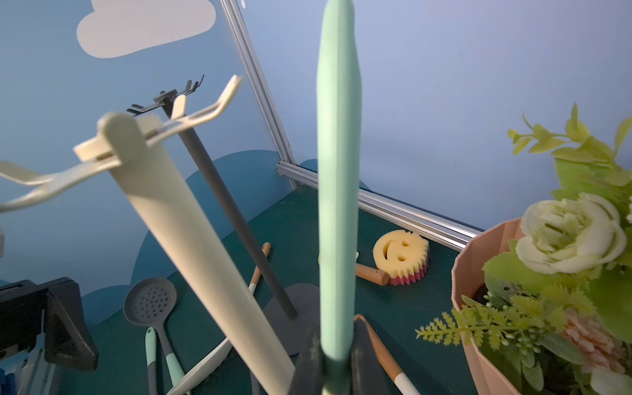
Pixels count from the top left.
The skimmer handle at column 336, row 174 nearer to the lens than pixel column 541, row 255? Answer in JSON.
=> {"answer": true}
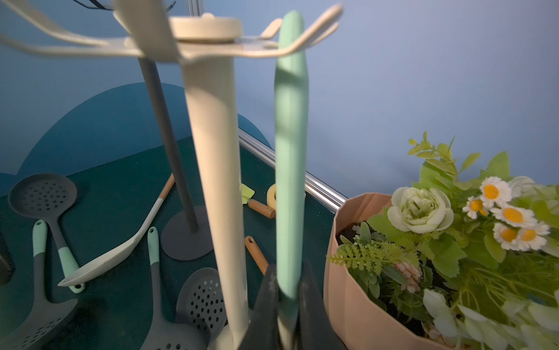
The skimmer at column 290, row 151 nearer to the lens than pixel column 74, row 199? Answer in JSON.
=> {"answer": true}
